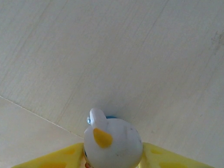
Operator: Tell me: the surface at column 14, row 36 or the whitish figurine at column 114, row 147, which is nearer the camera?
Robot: whitish figurine at column 114, row 147
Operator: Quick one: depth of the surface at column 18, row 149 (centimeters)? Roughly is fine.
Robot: 16
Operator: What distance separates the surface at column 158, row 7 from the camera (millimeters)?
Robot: 114
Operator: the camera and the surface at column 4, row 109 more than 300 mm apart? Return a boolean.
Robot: False
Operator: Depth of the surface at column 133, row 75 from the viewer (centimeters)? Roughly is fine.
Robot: 11
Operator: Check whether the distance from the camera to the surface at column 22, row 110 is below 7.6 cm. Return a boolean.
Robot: False
